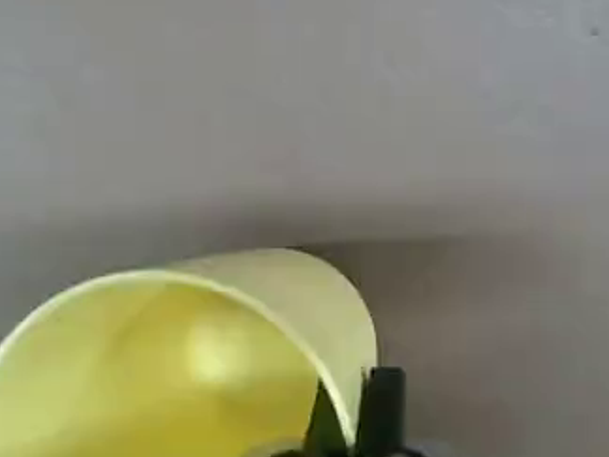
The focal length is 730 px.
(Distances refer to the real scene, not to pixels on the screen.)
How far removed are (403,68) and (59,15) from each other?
0.102 m

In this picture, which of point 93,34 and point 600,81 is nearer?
point 600,81

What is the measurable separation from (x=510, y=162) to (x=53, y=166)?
0.134 metres

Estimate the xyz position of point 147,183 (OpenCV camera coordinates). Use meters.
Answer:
(-0.045, -0.014, 0.222)

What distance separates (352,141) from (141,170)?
63 mm

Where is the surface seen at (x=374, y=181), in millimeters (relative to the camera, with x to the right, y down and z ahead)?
(20, -13, 208)

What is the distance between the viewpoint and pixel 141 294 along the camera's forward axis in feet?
0.609

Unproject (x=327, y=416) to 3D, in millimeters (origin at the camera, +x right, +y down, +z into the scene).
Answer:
(5, 33, 135)

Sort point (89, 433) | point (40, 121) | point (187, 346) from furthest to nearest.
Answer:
point (40, 121) > point (187, 346) > point (89, 433)

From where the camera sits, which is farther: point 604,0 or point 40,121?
point 40,121

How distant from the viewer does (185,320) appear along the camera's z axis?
0.205 metres

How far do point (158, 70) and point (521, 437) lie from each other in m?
0.149

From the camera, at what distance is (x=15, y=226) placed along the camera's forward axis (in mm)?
232

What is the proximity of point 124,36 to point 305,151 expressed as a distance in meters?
0.063

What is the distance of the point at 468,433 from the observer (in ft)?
0.700

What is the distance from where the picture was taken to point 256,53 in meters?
0.209

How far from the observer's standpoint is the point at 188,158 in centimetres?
21.8

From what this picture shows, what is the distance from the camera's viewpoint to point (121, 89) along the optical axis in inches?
8.62

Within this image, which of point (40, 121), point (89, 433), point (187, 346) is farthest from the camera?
point (40, 121)

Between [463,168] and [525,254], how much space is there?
30 millimetres

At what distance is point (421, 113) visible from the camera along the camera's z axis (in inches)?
7.96

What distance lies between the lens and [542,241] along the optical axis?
20.1cm
